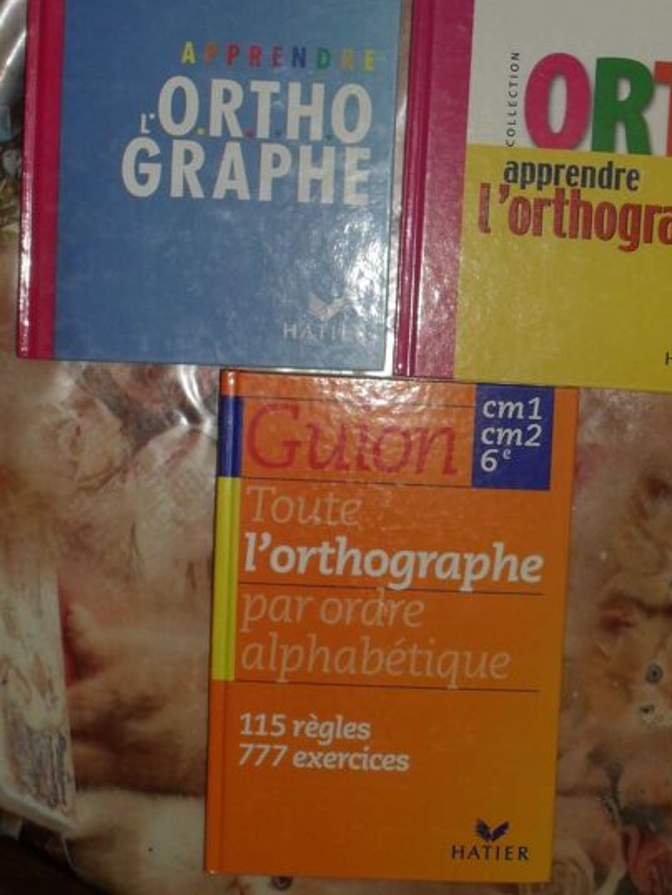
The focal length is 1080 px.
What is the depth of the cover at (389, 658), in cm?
53.4
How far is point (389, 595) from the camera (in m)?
0.53
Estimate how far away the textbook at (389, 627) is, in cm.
53.4
